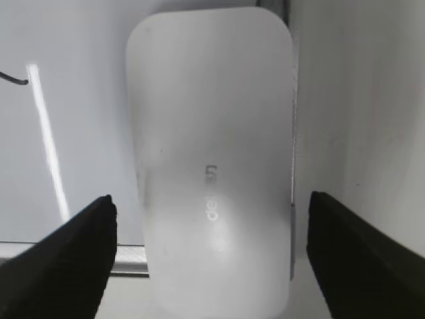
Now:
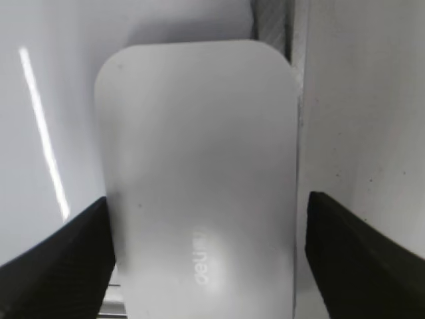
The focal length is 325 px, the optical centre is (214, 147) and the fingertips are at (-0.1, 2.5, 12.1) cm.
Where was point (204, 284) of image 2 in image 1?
[214, 220]
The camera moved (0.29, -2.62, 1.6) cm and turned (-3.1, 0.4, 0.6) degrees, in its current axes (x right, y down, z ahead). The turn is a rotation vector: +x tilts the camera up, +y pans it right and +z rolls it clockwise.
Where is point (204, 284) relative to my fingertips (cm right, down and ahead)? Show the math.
Match in image 1: (214, 220)
Lens distortion: small
With the camera's turn undone = (214, 220) rotated by (3.1, -0.4, -0.6) degrees = (212, 202)
Disparity in y = 202 - 284 = -82 px
Pixels from centre = 202 - 147 = 55 px
Depth = (focal length * move down - pixels from centre * move ahead) / disparity = (325 * (-2.62) - 55 * 1.6) / (-82) = (-851.5 - 88) / (-82) = -939.5 / (-82) = 11.5 cm
Right of the camera = (x - centre x) * depth / focal length = (204 - 214) * 11.5 / 325 = -0.4 cm
Down from the camera = (y - centre y) * depth / focal length = (284 - 147) * 11.5 / 325 = 4.8 cm
Offset = (right, down, depth) - fingertips = (-0.4, 4.8, 11.5) - (-0.1, 2.5, 12.1) = (-0.3, 2.3, -0.6) cm
Between the fingers? maybe
